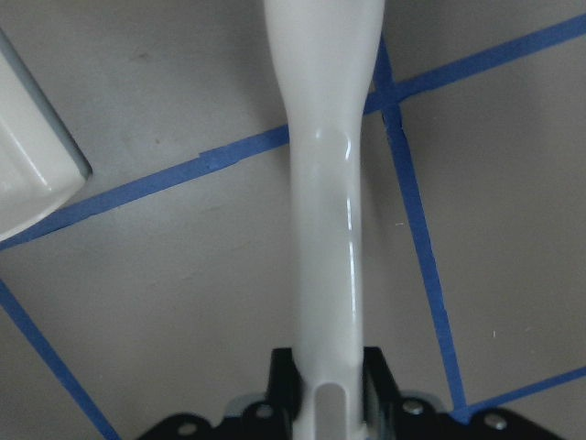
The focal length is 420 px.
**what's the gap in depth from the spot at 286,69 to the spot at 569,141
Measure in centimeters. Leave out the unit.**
9.7

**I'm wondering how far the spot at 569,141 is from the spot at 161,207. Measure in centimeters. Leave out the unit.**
23.1

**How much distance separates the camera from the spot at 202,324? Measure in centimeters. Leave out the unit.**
26.0

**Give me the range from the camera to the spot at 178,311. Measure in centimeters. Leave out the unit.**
25.4

